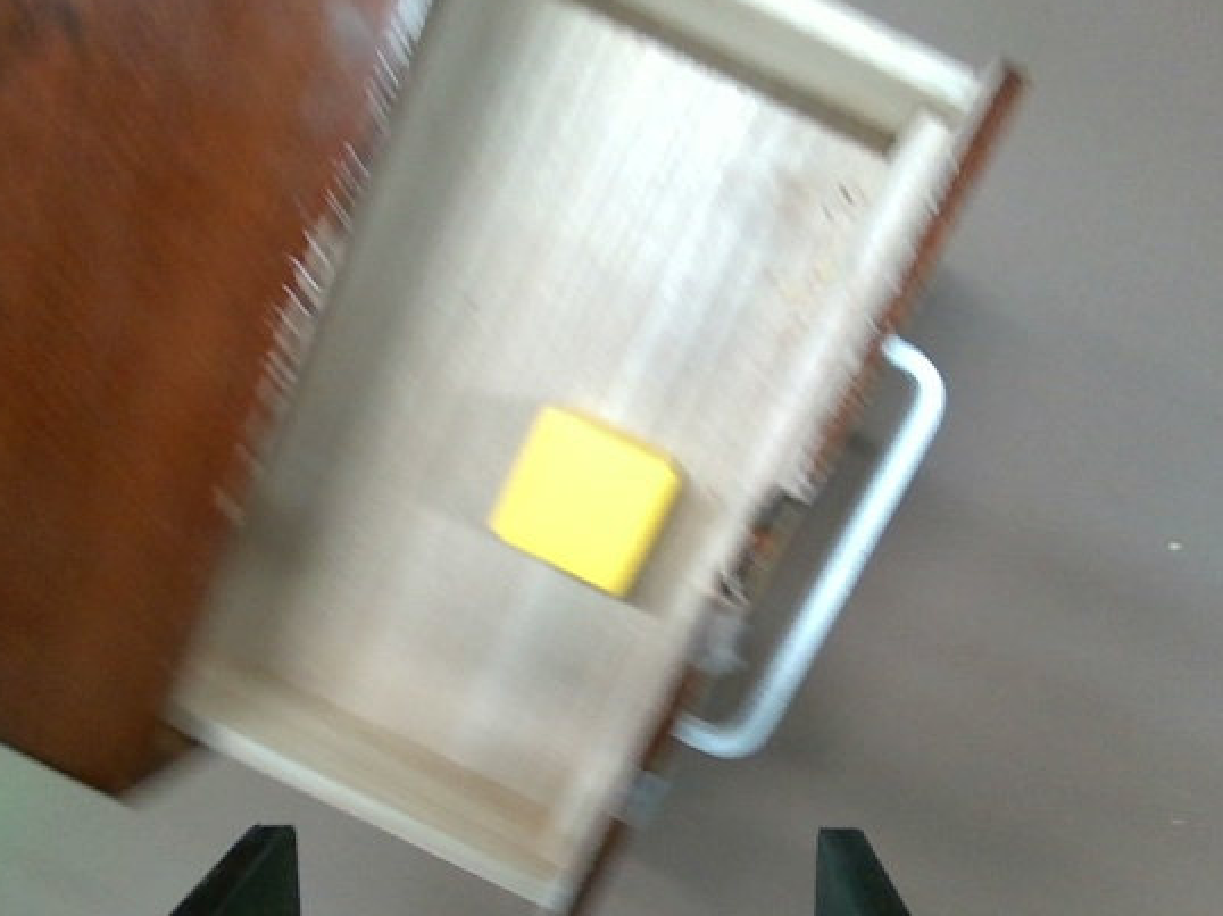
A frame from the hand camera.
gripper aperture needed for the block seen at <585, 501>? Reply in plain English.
The physical width of the block seen at <585, 501> comes out to 5.7 cm.
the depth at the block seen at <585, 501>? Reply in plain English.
In this image, the depth of the block seen at <585, 501> is roughly 30.3 cm.
